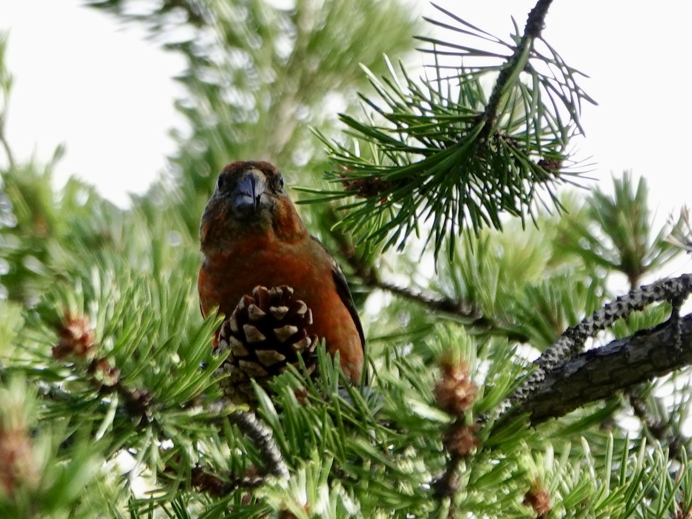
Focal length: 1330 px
measured depth of the small pine cone at pixel (263, 340):
18 in
the twig at pixel (418, 296) camera distance:
20 in
spatial distance the spot at (101, 300) to the bird at pixel (274, 258):
8 in
farther object (the spot at (101, 300) | the spot at (306, 77)):
the spot at (306, 77)
the spot at (306, 77) to the twig at pixel (418, 296) straight line:
7 in
the bird at pixel (274, 258) observed depth:
23 in
measured depth of the spot at (50, 270):
23 in
camera range to the spot at (233, 234):
23 in
